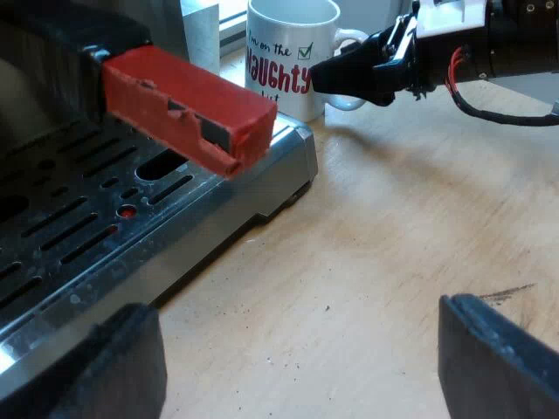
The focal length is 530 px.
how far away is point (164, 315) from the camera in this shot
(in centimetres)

32.4 centimetres, roughly.

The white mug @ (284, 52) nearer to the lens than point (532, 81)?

yep

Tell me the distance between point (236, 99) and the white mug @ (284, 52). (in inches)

The distance is about 13.2 inches.

